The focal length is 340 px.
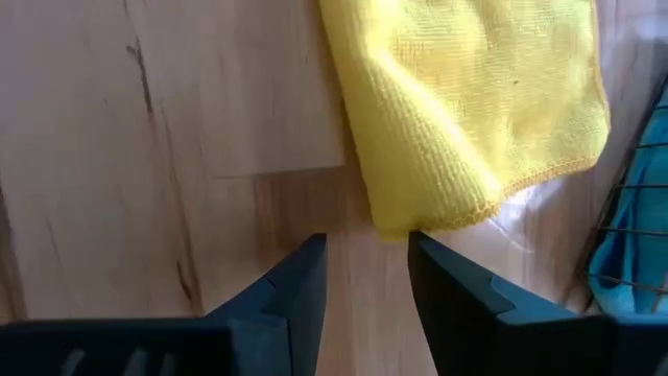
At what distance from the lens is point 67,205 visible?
0.275 ft

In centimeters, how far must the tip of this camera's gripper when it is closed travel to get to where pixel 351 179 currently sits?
2.6

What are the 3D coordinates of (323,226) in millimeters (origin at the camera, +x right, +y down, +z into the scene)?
(-6, 13, 118)

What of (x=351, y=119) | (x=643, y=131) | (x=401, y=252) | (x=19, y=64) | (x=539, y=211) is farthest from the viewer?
(x=643, y=131)

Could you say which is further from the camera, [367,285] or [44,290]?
[367,285]

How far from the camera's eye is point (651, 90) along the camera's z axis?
0.714 ft

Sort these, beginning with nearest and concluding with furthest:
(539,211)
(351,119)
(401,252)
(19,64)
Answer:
(19,64) → (351,119) → (401,252) → (539,211)

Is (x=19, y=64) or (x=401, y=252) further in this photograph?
(x=401, y=252)

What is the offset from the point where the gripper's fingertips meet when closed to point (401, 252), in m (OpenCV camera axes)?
(0.014, 0.007, 0.027)

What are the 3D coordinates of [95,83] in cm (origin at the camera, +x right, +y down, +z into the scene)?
(-6.1, -2.7, 8.4)

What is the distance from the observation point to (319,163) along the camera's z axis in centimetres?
11.5

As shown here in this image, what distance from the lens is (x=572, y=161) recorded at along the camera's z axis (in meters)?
0.155

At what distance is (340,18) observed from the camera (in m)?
0.107

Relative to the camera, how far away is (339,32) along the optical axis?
0.356ft

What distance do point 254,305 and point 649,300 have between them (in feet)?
0.743

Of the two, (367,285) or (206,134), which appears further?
(367,285)

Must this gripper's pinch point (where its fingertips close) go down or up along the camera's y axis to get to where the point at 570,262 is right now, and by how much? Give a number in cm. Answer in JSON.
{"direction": "down", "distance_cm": 2.4}

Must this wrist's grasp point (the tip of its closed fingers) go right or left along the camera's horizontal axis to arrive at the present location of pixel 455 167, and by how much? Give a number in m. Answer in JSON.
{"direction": "right", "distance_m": 0.026}

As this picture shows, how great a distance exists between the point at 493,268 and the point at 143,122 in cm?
15.7

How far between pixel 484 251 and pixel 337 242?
0.079 metres

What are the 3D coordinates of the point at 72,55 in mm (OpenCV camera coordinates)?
(-65, -32, 81)

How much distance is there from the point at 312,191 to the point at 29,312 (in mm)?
80

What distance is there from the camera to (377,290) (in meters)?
0.132

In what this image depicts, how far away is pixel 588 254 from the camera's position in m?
0.202

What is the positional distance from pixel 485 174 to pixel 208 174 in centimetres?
8.7

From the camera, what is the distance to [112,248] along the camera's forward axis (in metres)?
0.089

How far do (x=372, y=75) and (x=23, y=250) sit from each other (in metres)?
0.104
